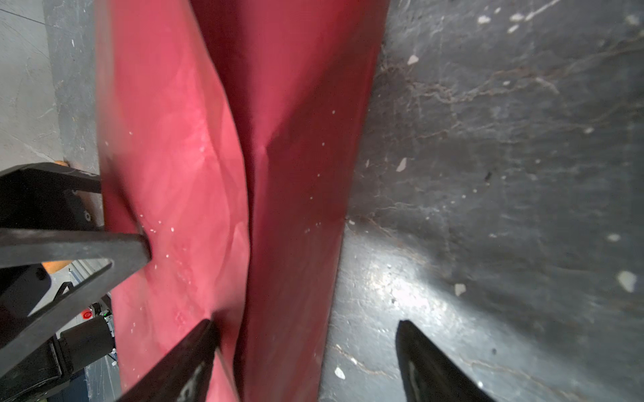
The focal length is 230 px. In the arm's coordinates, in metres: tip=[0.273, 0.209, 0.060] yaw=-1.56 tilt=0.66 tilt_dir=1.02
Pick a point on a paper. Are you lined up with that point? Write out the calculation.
Paper: pixel (243, 139)
Spot straight below the gripper: (352, 278)
Error right in the image ≈ -0.002 m
Error up in the image ≈ 0.070 m
Image right, in the arm's axes = (cos(yaw), sin(yaw)) = (cos(-1.56), sin(-1.56)) = (0.011, -1.000)
Image up, in the arm's axes = (-sin(yaw), cos(yaw)) = (1.000, 0.011)
Move = error right × image right + error up × image up = -0.002 × (0.011, -1.000) + 0.070 × (1.000, 0.011) = (0.070, 0.003) m
Target = tip + move = (0.273, 0.209) + (0.070, 0.003) = (0.343, 0.212) m
Length of the move = √(0.070² + 0.003²) = 0.070 m
Lined up (within 0.02 m)? 0.070 ≥ 0.02, so no
